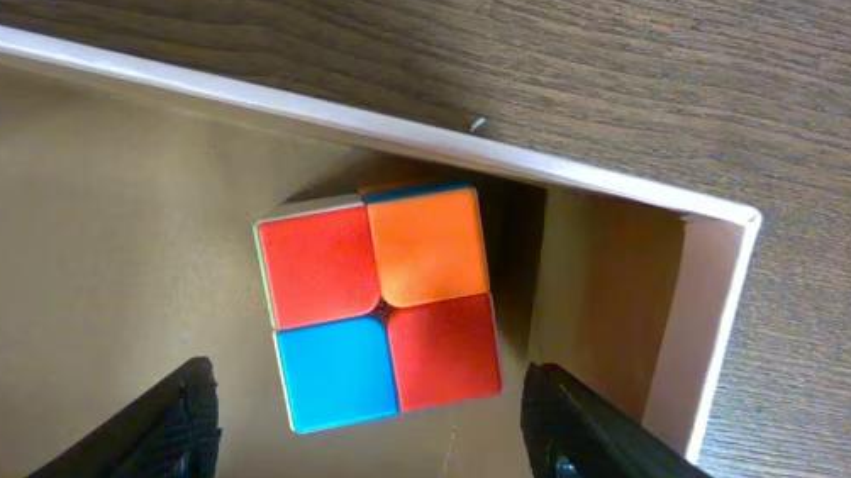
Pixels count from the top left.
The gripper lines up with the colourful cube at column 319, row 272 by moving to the left.
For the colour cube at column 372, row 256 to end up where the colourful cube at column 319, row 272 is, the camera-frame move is 0.5 inches to the left, 0.1 inches down and 0.0 inches back.
